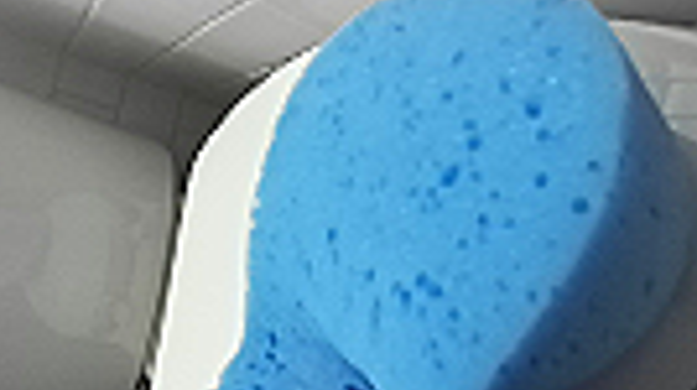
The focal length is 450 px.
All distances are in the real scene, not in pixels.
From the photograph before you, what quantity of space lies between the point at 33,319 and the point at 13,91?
229mm

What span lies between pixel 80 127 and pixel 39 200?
0.093 metres

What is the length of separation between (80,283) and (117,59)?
28.9 centimetres

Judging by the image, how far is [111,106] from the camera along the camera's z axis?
62.8 cm

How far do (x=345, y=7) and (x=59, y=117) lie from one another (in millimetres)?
329

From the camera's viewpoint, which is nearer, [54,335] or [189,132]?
[54,335]

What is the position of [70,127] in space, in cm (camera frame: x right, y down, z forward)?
(-28.1, -6.8, 46.7)

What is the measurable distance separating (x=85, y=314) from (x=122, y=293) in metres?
0.036

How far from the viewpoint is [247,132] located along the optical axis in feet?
1.165

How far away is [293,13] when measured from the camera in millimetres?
347

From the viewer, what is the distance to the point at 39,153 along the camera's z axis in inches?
16.94

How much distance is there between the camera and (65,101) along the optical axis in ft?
1.954

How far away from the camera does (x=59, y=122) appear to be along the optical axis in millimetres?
462

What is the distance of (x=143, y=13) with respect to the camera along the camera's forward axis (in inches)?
16.22

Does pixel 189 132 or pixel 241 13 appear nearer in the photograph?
pixel 241 13

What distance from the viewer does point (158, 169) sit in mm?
508

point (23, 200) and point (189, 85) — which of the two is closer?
point (23, 200)

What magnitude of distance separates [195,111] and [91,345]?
36.7 cm

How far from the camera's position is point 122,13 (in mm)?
422

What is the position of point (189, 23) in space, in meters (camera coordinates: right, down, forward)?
(-0.139, -0.151, 0.409)

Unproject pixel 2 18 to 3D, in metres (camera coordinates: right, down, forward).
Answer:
(-0.380, -0.194, 0.513)
